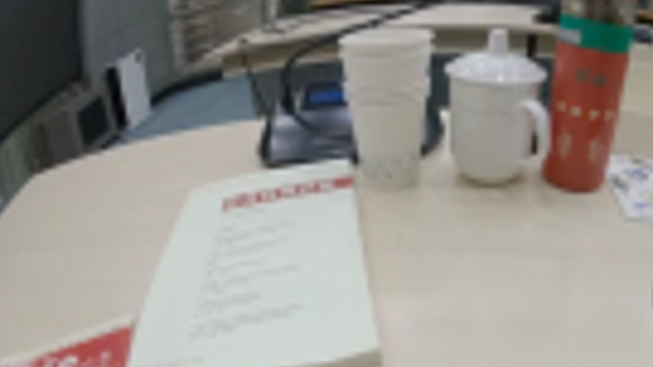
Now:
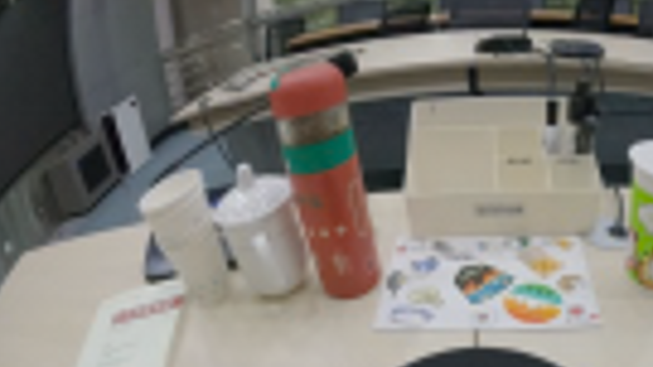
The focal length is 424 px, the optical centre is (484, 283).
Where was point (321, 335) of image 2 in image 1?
[573, 220]
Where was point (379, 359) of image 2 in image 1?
[648, 243]
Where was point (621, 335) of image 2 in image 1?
out of view
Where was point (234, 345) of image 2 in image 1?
[461, 225]
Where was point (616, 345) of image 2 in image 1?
out of view
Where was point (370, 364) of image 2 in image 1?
[642, 247]
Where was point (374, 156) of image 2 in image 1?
hidden
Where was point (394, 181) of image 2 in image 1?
hidden
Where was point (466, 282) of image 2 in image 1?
out of view
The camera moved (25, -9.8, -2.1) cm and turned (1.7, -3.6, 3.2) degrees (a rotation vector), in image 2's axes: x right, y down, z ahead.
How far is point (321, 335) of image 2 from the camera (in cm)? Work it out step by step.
Same point in image 1: (573, 220)
Lens distortion: too large to triangulate
Depth by eye ≈ 37.8 cm
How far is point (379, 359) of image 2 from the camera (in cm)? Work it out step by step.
Same point in image 1: (648, 243)
Lens distortion: too large to triangulate
Depth by eye ≈ 35.6 cm
